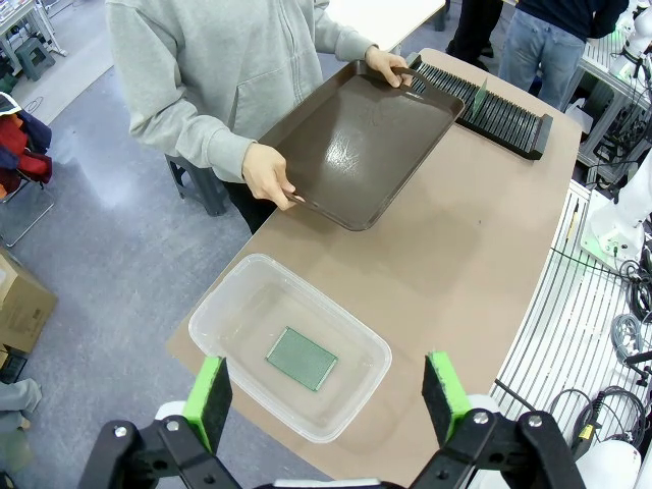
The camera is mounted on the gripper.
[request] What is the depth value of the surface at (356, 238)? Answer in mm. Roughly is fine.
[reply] Approx. 791 mm
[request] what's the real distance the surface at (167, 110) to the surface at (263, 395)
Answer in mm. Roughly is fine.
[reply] Approx. 530 mm
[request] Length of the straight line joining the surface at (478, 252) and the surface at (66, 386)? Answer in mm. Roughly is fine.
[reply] Approx. 1940 mm
